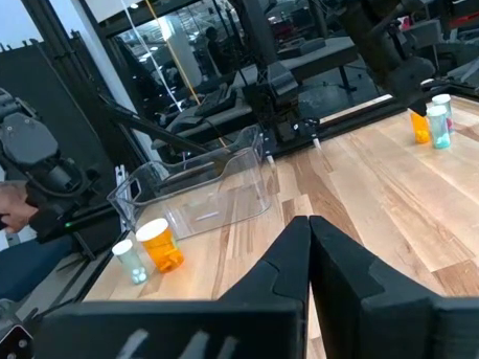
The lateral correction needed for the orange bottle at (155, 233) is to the left.
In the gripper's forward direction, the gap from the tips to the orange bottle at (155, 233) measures 29.7 cm.
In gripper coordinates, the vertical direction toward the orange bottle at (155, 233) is down.
